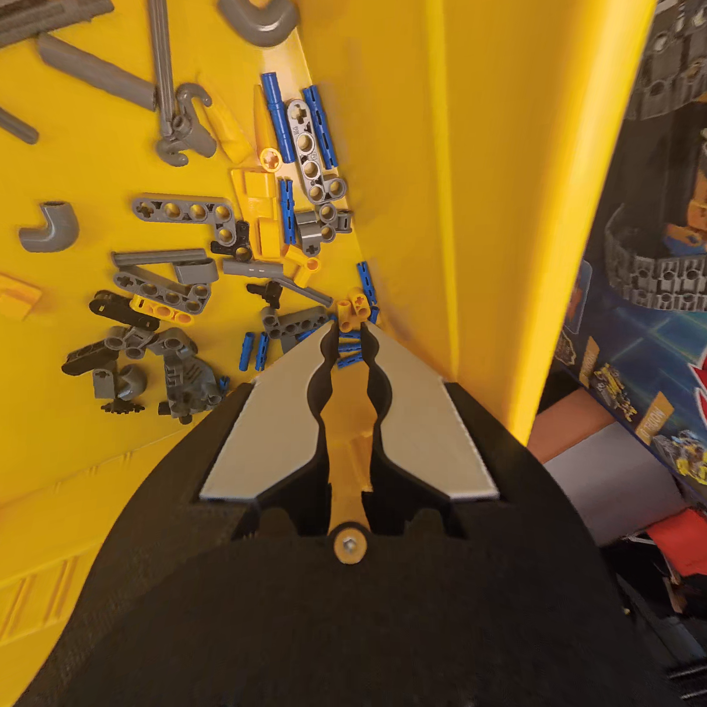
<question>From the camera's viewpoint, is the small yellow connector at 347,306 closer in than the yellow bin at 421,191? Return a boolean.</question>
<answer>False</answer>
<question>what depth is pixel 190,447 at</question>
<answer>About 73 mm.</answer>
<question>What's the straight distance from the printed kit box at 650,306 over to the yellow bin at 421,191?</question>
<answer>About 127 mm.</answer>
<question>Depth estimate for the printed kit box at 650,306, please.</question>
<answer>About 125 mm.</answer>
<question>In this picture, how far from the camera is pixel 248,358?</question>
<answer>About 154 mm.</answer>
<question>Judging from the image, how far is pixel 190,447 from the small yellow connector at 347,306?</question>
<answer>About 98 mm.</answer>
